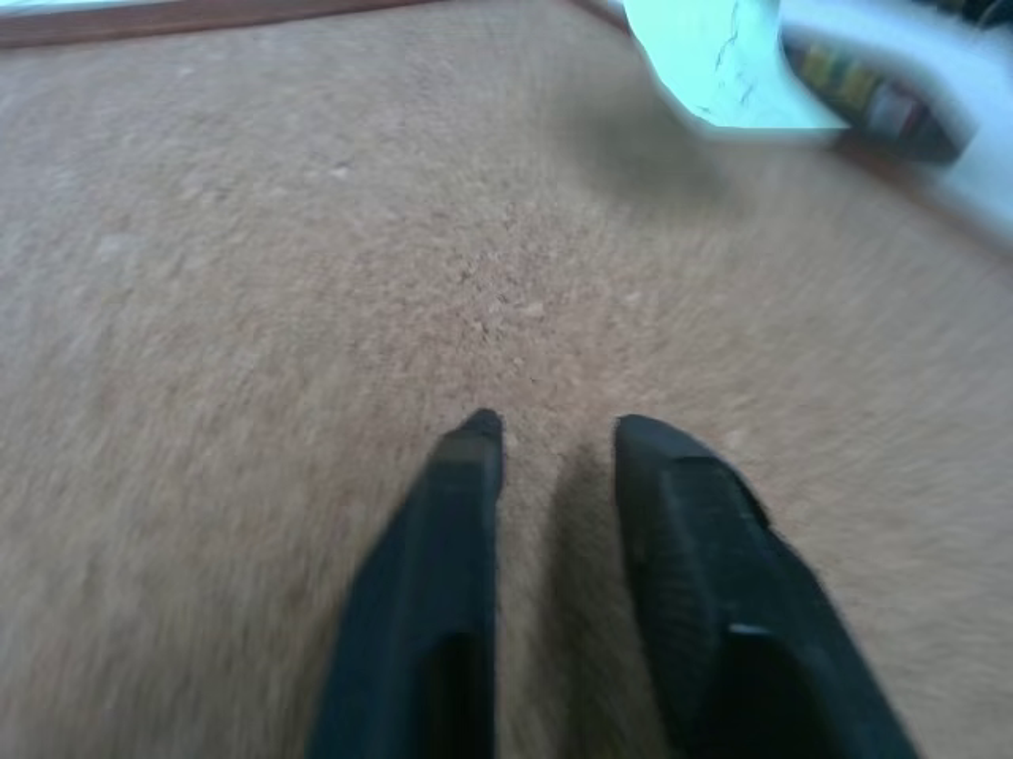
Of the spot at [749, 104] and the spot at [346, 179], the spot at [346, 179] is lower.
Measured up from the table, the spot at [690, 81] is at 35 mm.
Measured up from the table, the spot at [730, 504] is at 29 mm.
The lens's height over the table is 90 mm.
